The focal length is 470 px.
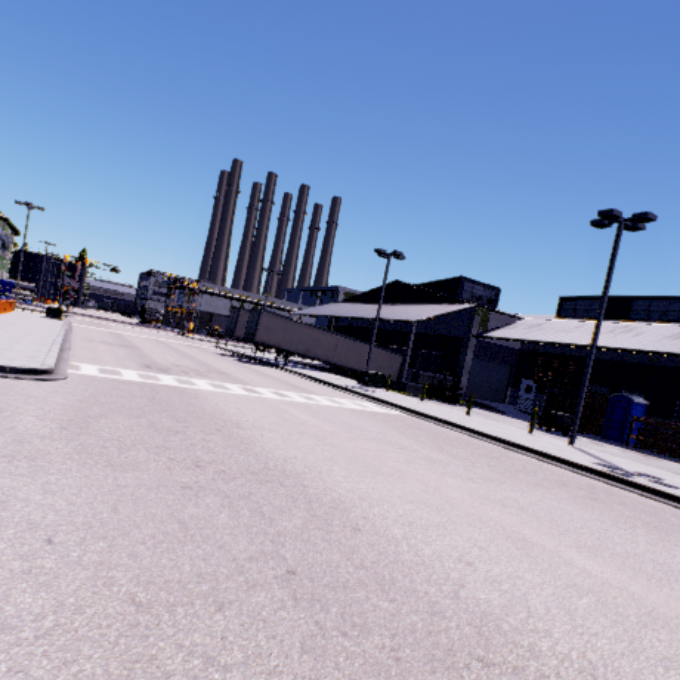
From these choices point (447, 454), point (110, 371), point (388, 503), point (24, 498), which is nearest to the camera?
point (24, 498)

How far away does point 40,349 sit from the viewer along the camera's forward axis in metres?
17.7

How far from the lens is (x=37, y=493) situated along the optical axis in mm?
5508

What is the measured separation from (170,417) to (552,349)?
3591cm

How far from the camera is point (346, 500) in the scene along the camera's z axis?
768cm

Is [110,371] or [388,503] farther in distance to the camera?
[110,371]

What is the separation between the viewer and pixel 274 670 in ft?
10.9

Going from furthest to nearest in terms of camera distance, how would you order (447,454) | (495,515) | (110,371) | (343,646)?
(110,371) > (447,454) > (495,515) > (343,646)

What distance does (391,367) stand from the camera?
46177 mm

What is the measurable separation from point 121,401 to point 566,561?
10.7 meters

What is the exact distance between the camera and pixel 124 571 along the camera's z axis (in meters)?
4.20

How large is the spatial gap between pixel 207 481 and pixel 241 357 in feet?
126

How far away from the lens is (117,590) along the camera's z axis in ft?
12.7

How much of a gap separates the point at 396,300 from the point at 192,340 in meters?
28.1

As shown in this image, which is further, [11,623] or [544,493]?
[544,493]

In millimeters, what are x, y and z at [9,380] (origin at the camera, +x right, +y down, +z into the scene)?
(-8688, 1111, 11963)

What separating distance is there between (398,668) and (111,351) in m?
25.6

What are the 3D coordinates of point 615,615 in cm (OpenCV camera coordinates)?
(320, 323, 543)

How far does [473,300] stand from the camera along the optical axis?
43851 millimetres

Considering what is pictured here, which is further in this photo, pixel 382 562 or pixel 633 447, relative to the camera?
pixel 633 447

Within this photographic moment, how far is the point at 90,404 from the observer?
436 inches

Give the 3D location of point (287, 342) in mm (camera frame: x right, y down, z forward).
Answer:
(-4586, 392, 40580)

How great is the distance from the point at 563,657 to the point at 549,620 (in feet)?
2.25
